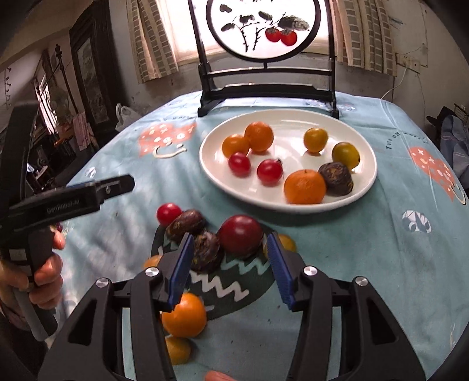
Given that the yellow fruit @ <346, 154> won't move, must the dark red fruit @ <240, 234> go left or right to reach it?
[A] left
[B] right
B
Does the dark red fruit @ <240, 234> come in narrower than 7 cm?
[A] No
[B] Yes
B
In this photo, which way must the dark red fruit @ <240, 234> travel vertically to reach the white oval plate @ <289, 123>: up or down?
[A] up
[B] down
A
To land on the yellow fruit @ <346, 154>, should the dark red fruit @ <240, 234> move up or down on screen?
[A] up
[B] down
A
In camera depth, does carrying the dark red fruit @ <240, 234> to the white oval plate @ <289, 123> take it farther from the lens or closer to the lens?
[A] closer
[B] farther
B
